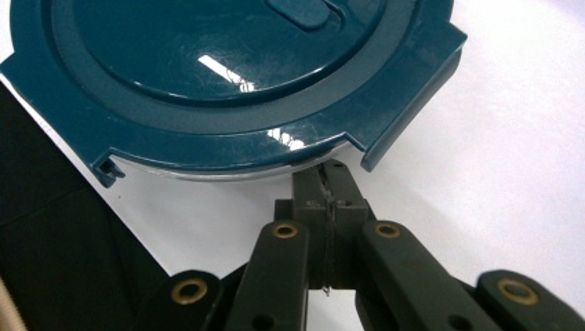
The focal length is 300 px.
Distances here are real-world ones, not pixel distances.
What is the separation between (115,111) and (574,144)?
0.20 m

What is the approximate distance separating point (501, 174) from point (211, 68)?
0.476 ft

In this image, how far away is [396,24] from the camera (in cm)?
8.9

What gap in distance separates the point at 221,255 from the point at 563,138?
0.18m

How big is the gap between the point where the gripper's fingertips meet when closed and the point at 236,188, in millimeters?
54

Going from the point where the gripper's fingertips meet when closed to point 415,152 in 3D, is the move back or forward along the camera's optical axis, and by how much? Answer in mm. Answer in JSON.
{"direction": "forward", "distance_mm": 41}

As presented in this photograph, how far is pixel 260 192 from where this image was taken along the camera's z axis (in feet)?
0.49

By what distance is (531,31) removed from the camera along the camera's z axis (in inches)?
6.80

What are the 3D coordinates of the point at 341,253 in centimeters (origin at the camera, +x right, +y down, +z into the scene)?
(1.2, 2.2, 7.5)

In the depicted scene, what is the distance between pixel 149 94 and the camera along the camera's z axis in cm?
8.6

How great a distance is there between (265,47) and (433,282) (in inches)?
2.84

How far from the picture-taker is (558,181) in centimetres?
14.6

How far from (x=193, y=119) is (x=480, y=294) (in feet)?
0.26

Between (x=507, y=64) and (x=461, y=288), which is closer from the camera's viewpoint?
(x=461, y=288)

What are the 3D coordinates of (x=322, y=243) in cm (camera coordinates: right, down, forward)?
(0.8, 2.0, 7.5)

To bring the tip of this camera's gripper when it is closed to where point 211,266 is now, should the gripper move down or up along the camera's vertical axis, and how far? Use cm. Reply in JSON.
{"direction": "down", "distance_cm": 4.1}

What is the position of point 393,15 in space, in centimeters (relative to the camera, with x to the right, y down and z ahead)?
(3.1, -4.5, 9.0)

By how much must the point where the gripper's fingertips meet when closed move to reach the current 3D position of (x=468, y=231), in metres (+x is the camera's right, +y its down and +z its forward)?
(0.074, 0.024, 0.028)

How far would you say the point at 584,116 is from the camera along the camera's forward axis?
0.15 meters

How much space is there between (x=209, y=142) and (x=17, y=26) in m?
0.07

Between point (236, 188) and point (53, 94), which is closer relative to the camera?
point (53, 94)

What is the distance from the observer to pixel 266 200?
0.15m

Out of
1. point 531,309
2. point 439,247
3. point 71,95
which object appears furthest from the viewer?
point 439,247

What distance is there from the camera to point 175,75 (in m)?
0.09

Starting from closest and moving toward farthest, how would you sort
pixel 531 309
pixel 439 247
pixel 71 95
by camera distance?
pixel 531 309 → pixel 71 95 → pixel 439 247

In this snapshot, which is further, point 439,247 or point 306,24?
point 439,247

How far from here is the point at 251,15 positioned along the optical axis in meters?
0.09
